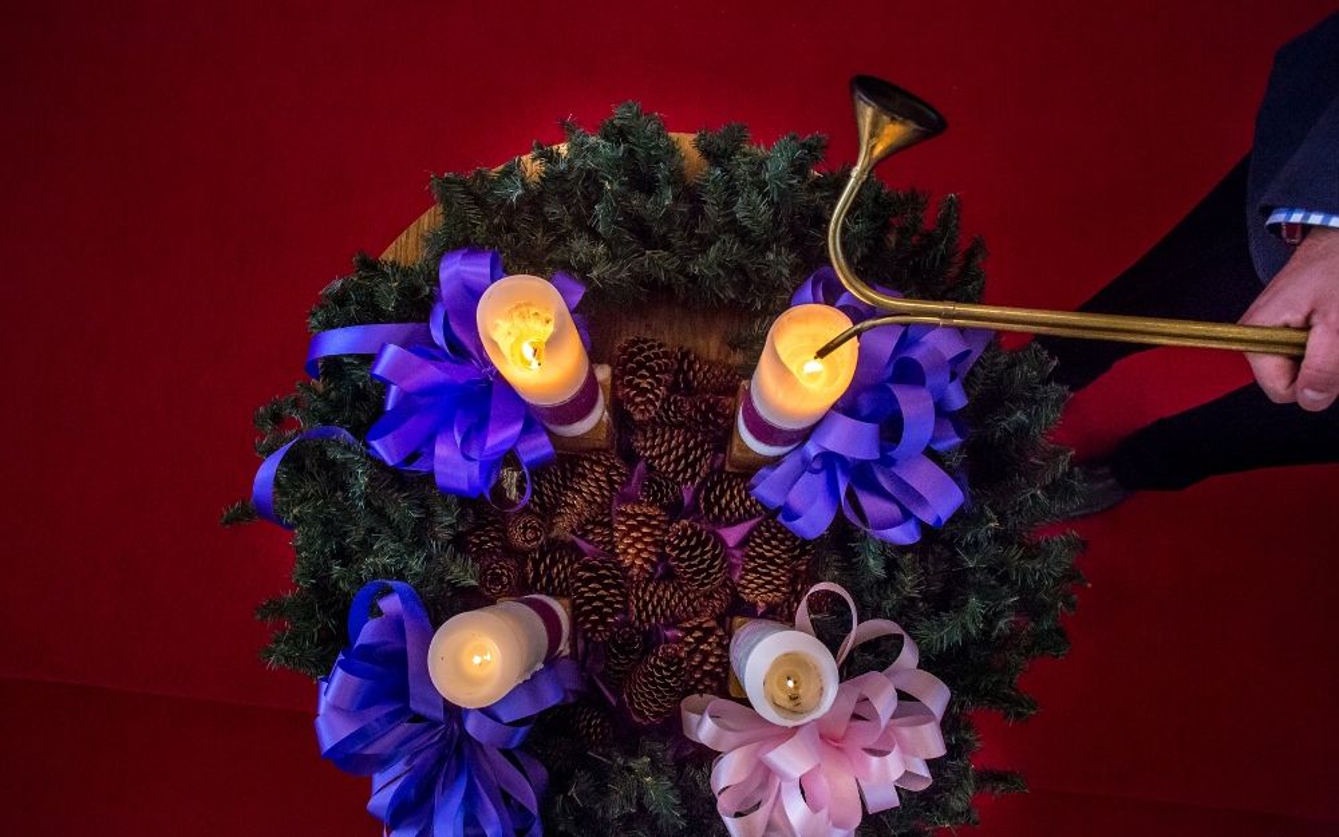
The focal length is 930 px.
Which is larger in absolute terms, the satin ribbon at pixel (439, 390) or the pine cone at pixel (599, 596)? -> the satin ribbon
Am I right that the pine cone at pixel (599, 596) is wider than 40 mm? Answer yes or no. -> yes
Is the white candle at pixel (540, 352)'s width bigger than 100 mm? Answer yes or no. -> no
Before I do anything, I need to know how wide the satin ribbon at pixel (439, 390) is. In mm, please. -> approximately 195 mm
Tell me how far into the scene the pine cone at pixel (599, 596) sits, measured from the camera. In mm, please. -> approximately 864 mm
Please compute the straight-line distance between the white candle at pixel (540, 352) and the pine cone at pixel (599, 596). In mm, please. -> approximately 249 mm
